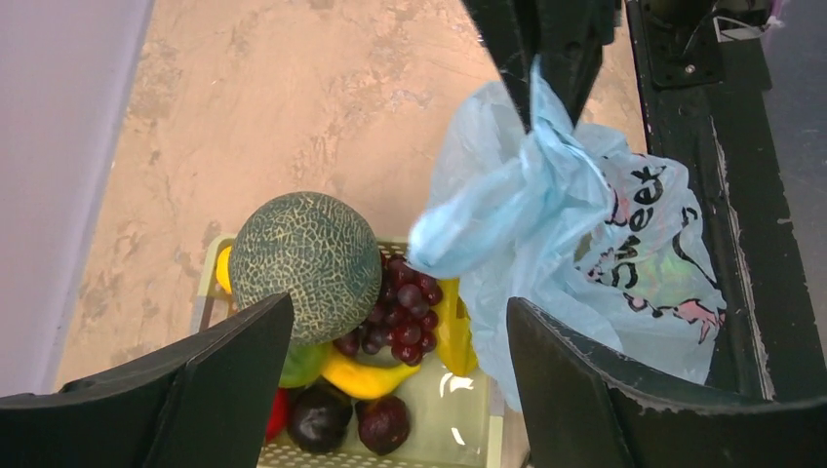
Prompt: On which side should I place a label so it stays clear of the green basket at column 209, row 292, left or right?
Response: right

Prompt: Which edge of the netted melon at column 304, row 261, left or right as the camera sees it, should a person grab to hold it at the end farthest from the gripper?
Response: left

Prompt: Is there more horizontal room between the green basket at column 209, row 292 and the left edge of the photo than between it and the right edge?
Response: no

